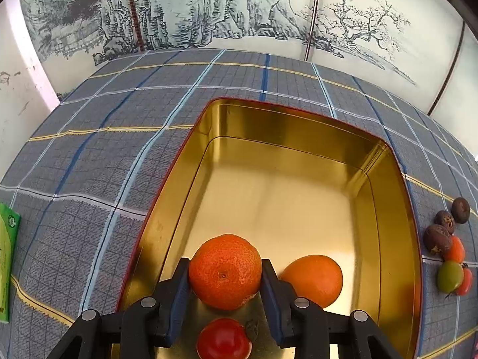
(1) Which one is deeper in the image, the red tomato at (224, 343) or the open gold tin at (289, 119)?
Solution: the open gold tin
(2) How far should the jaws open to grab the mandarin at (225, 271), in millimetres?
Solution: 40 millimetres
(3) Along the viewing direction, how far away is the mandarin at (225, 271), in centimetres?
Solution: 9.5 centimetres
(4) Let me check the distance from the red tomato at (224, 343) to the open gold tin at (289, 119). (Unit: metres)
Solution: 0.176 metres
